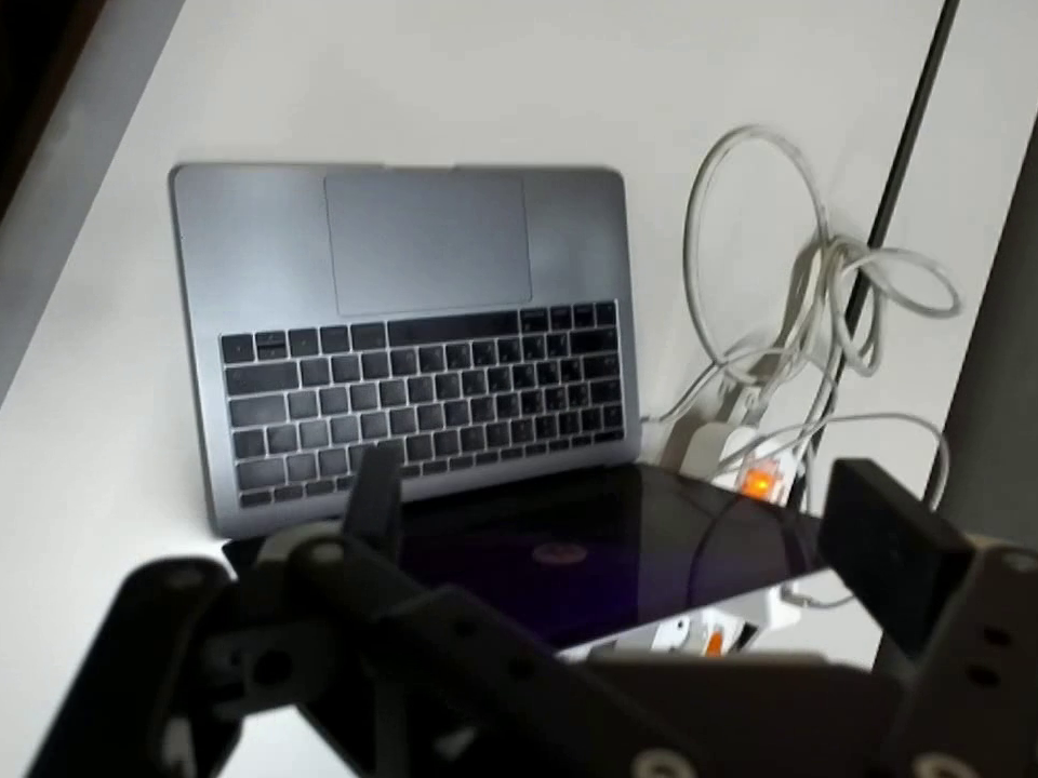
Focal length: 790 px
Q1. Find the true width of the laptop at (x=409, y=298).
A1. 8.2 inches

